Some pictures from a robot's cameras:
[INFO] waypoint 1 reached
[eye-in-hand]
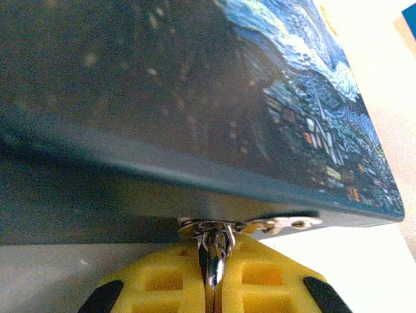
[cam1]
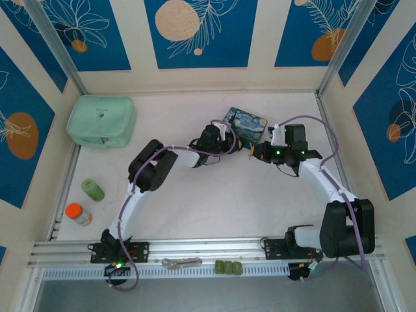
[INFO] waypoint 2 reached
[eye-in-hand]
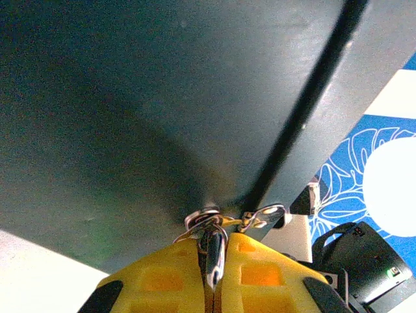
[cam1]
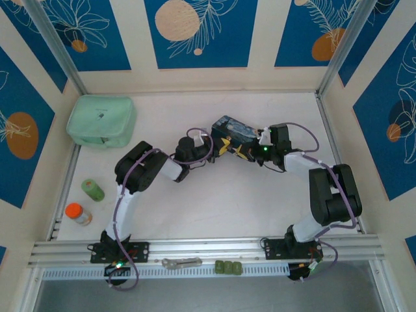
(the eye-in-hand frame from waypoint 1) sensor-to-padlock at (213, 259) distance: 6.5 cm
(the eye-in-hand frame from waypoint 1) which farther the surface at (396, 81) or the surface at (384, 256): the surface at (396, 81)
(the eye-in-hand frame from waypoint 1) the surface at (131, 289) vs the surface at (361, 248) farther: the surface at (361, 248)
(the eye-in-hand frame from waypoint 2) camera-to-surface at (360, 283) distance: 22.4 cm
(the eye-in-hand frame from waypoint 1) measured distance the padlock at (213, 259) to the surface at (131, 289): 2.1 cm
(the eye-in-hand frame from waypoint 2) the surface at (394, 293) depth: 22.9 cm
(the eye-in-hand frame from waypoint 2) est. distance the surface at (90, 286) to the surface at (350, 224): 24.5 cm
